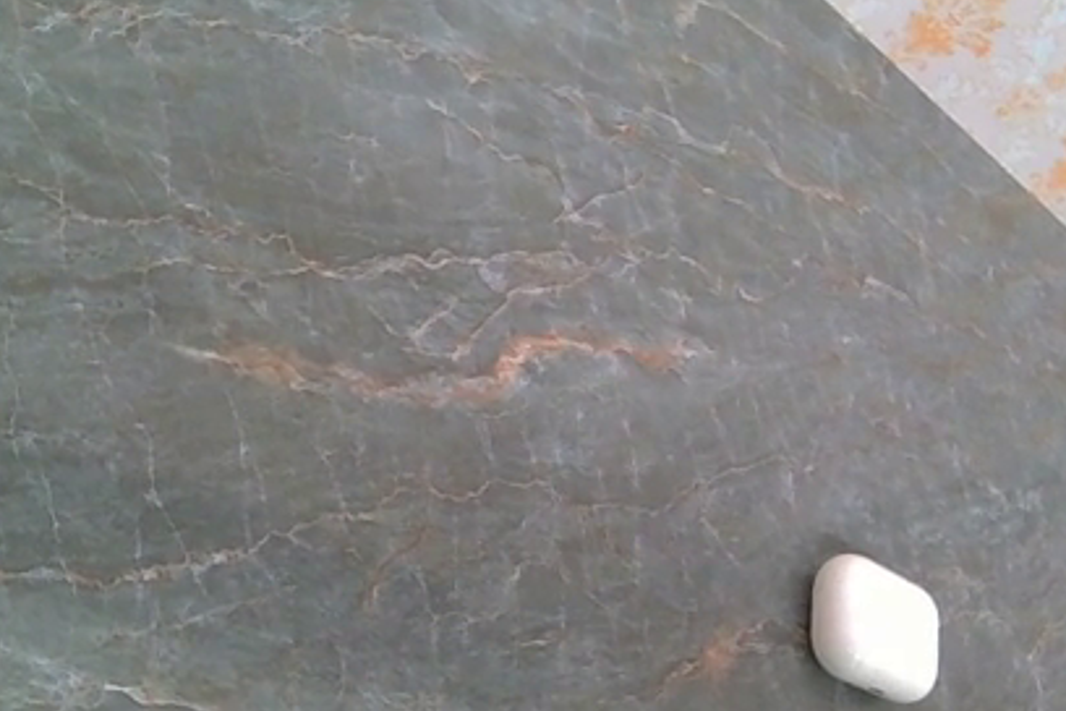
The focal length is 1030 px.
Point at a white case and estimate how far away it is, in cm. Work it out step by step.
Location: (876, 628)
Edges: (875, 563), (875, 696)
Size in pixels = 696 − 563 = 133 px
Actual size ≈ 4.6 cm
Distance from the camera = focal length × actual size ÷ size in pixels = 1030 × 4.6 ÷ 133 = 35.6 cm
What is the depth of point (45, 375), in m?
0.217
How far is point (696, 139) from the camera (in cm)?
39.5
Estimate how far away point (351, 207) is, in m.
0.281
